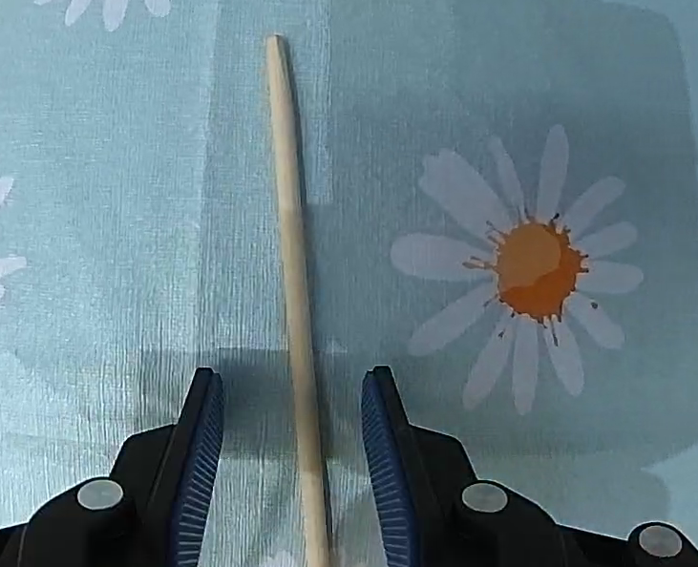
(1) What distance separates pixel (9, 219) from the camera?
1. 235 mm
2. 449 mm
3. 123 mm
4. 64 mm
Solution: 3
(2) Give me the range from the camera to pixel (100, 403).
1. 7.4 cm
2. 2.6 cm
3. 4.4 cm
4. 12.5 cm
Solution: 4
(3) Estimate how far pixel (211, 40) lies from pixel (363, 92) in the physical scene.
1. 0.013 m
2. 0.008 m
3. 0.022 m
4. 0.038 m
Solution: 4
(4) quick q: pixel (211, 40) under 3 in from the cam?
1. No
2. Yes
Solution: 1
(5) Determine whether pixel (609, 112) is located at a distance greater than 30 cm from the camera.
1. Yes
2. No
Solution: 2
